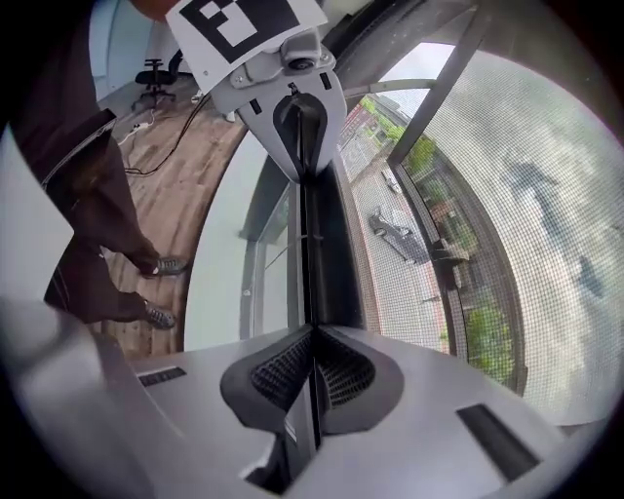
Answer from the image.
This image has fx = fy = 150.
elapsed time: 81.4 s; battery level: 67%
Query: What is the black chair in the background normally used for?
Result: It is normally used for sitting on, such as at a desk.
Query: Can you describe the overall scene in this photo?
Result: A fisheye view shows grey gripper parts at a window, with a street, greenery and a parked vehicle visible outside. On the left, a person in dark trousers stands on a wood-look floor, and an office chair is in the background.
Query: Guess how far the spot at pixel x=227, y=185 is from the lens. Reply in plain English.
Result: Depth: 100.5 cm.
Query: Work out how far the spot at pixel x=197, y=263 is from the camera's viewpoint. Reply in plain English.
Result: 74.0 cm.
Query: Check if the spot at pixel x=200, y=321 is closer to camera than the spot at pixel x=217, y=190.
Result: Yes
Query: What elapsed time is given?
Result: 81.4 s
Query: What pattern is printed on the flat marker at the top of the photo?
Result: It has a blocky black-and-white square pattern.
Query: i need the depth for the bar at x=322, y=245
Reply in plain English.
Result: It's 13.3 cm away.
